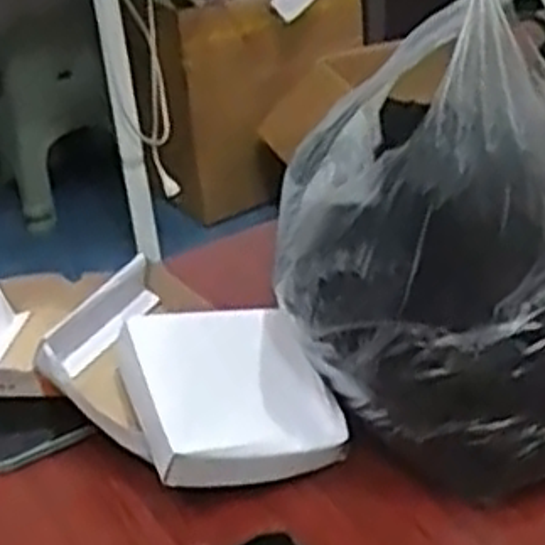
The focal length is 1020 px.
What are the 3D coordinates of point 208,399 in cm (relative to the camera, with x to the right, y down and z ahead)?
(-3.4, 6.6, 53.0)

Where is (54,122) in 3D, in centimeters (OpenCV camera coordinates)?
(-47.9, -32.8, 231.0)

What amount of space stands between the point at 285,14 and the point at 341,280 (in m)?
1.79

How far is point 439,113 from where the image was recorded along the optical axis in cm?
44.3

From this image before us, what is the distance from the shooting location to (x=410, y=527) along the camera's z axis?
51.9 cm

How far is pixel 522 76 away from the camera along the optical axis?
448 mm

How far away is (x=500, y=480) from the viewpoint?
51.4 cm

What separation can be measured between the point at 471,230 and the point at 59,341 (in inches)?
9.75

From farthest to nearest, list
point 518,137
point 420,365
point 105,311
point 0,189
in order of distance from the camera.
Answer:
point 0,189 → point 105,311 → point 420,365 → point 518,137

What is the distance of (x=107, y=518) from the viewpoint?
531 mm

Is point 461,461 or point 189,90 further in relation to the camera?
point 189,90

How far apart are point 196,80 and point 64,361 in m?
1.66

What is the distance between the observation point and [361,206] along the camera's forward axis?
471mm

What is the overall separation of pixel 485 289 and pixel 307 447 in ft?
0.44

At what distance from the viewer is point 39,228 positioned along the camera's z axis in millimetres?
2396

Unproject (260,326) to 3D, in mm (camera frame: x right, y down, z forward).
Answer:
(-7, 31, 589)

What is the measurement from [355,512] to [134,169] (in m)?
1.32

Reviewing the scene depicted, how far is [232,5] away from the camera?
215.0 cm

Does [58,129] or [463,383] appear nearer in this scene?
[463,383]

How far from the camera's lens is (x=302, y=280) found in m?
0.51

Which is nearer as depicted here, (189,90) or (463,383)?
(463,383)

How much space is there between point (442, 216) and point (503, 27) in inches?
3.27

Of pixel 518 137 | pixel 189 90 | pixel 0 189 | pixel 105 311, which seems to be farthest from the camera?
pixel 0 189
